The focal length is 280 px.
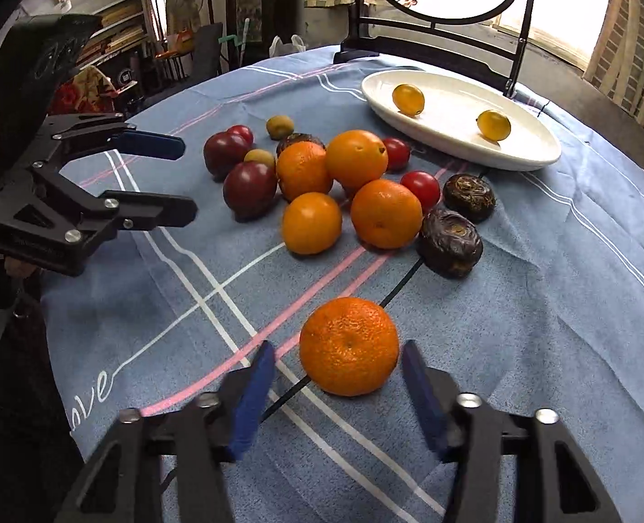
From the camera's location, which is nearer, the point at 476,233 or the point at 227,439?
the point at 227,439

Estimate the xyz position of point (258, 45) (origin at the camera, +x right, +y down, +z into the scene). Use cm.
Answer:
(-39.9, -129.4, 127.7)

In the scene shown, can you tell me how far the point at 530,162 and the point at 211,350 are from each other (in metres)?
0.286

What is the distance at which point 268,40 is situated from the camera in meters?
1.218

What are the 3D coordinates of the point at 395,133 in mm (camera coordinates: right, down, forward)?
(76, -137, 268)

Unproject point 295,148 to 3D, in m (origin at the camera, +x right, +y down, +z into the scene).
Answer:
(-0.019, -0.079, 0.184)

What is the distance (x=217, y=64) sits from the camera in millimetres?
1542

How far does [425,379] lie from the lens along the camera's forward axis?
0.084 meters

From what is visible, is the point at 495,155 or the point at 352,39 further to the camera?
the point at 352,39

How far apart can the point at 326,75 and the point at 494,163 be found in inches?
11.80

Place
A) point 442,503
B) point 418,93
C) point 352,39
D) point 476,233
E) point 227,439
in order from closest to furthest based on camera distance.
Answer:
1. point 227,439
2. point 442,503
3. point 476,233
4. point 418,93
5. point 352,39

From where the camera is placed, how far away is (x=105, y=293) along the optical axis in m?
0.155

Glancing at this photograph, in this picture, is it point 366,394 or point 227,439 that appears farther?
point 366,394

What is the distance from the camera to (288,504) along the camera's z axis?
0.087m

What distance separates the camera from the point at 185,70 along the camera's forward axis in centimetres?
237.2

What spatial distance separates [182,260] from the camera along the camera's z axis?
17.3cm

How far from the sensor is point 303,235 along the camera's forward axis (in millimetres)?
158

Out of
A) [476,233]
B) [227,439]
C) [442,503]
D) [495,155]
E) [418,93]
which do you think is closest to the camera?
[227,439]

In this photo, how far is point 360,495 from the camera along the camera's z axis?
0.089 m

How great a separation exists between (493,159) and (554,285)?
119 millimetres

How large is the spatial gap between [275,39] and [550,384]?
1.532 metres

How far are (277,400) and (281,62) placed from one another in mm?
584

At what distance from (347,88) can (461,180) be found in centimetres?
26.9
